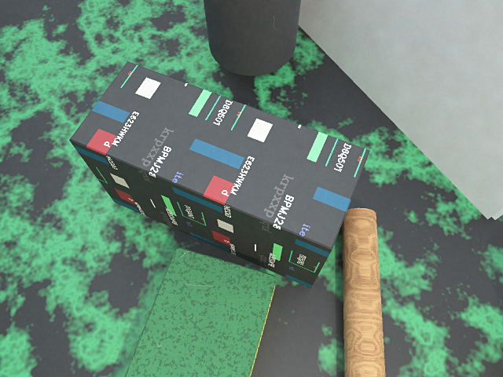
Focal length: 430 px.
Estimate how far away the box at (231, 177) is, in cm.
25.0
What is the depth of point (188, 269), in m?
0.273
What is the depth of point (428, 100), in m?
0.313
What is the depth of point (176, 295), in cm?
26.5
